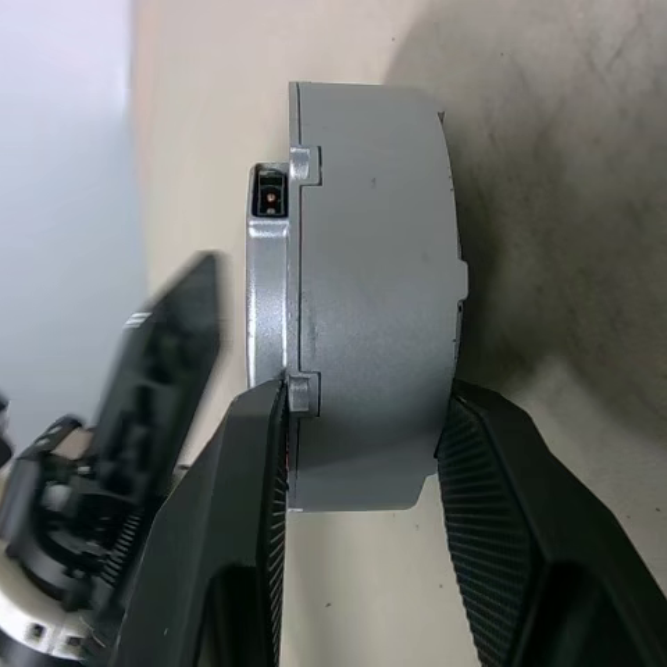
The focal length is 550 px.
Prompt: What width must the gripper clear to close on the grey motor housing at 357,270? I need it in centimeters. Number only.
Response: 3.6

Prompt: How far away does the grey motor housing at 357,270 sit from the point where this was shot? I need it in centimeters. Number only.
Response: 8.2

Prompt: How long is the grey motor housing at 357,270 from one end to the other? I need it in centimeters. Number only.
Response: 7.7

